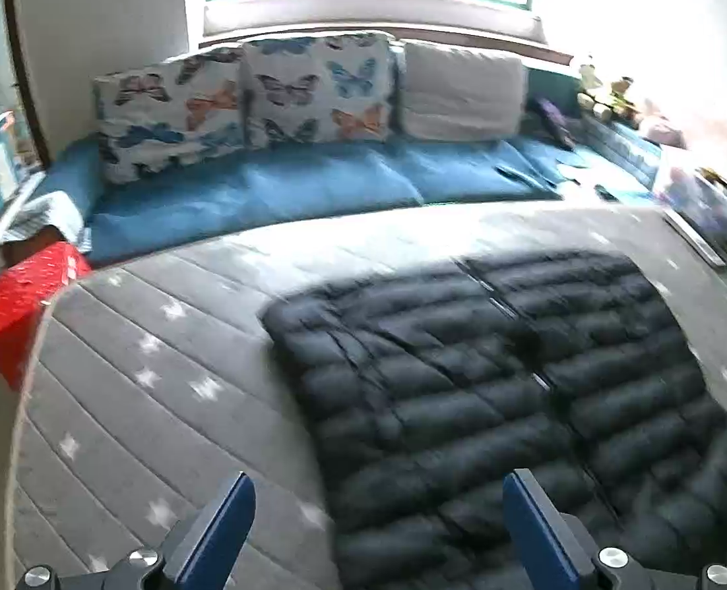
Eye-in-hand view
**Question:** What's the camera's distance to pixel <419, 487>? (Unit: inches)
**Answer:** 10.0

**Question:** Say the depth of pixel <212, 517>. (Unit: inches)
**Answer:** 3.1

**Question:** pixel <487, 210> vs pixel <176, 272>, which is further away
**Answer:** pixel <487, 210>

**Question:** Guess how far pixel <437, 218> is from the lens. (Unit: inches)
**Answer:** 22.3

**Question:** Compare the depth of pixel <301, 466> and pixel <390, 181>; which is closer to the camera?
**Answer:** pixel <301, 466>

